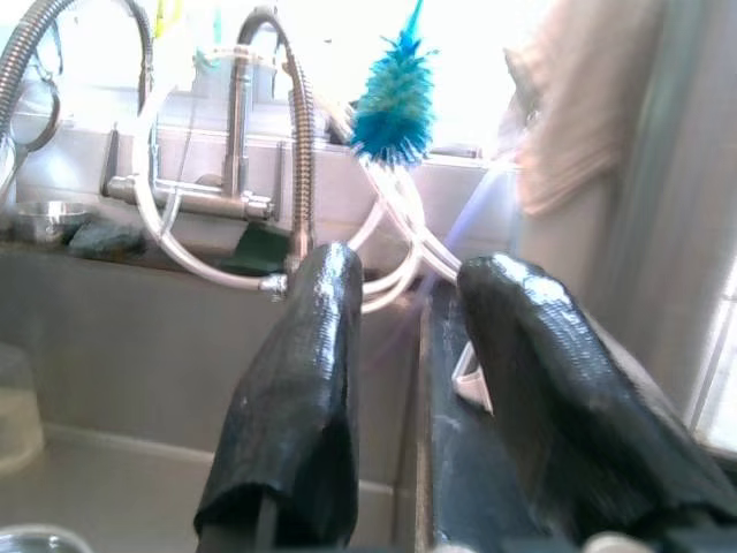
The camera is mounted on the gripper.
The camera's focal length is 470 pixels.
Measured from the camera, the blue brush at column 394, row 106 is 32.2 centimetres away.
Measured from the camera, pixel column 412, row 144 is 32.5 centimetres away.
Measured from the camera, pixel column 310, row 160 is 33.3 centimetres away.
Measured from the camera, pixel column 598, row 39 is 29.8 centimetres away.
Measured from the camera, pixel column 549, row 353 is 6.3 centimetres away.
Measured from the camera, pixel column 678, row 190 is 21.6 centimetres away.
